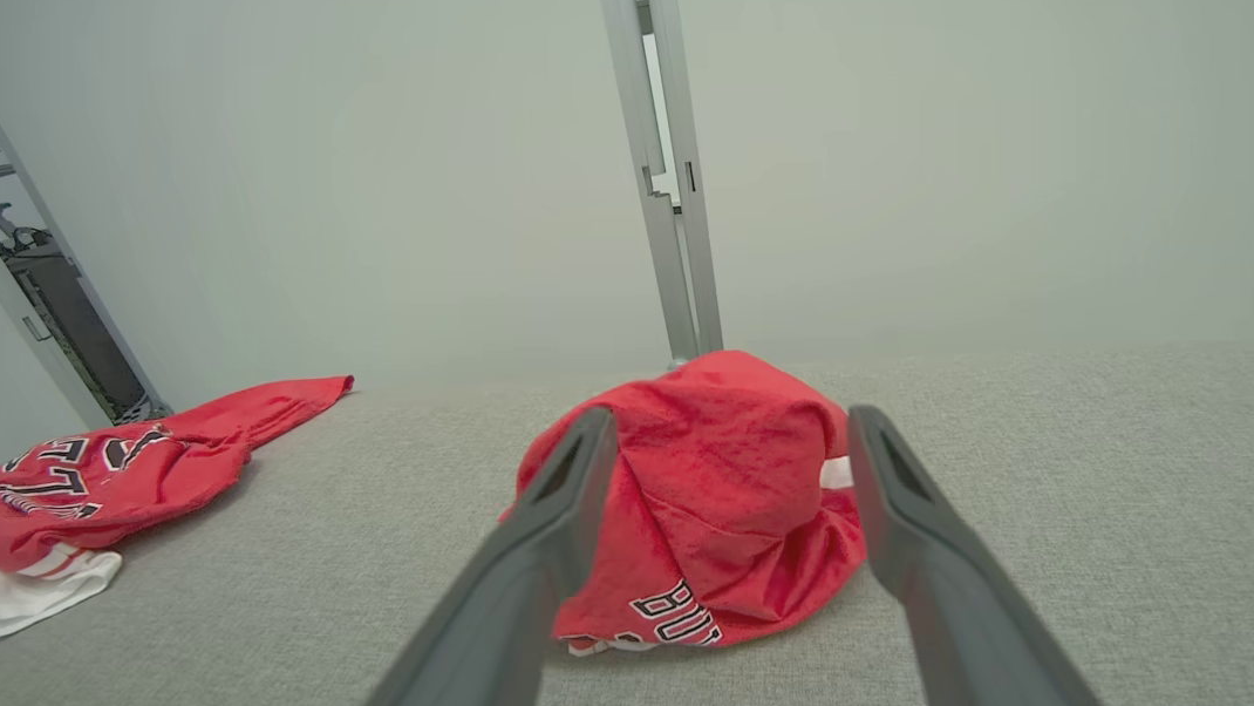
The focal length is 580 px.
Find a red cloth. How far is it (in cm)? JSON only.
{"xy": [728, 552], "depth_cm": 22.8}
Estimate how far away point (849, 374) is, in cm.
44.8
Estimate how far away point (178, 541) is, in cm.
36.8
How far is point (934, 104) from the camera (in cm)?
62.9
